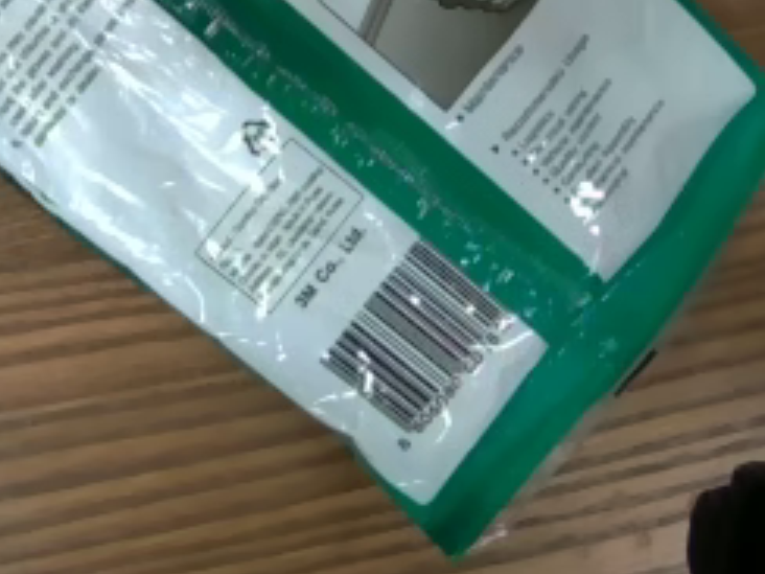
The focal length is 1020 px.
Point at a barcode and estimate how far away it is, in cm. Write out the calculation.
Position in the image: (415, 340)
Edges: (369, 399), (466, 280)
Apparent span = √((466 − 369)² + (399 − 280)²) = 154 px
Physical span ≈ 3.5 cm
Distance from the camera = focal length × physical span ÷ apparent span = 1020 × 3.5 ÷ 154 = 23.2 cm
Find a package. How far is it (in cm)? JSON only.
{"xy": [390, 117], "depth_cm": 22.5}
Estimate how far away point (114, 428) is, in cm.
25.4
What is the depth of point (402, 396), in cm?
23.3
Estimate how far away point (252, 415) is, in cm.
25.9
